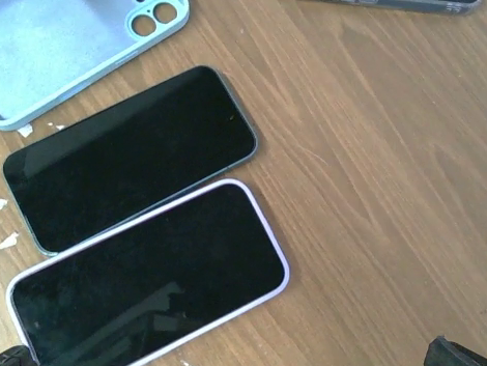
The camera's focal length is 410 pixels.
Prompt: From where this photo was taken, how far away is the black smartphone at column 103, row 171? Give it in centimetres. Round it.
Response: The black smartphone at column 103, row 171 sits about 24 centimeters away.

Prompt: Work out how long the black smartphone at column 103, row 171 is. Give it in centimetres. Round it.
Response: About 15 centimeters.

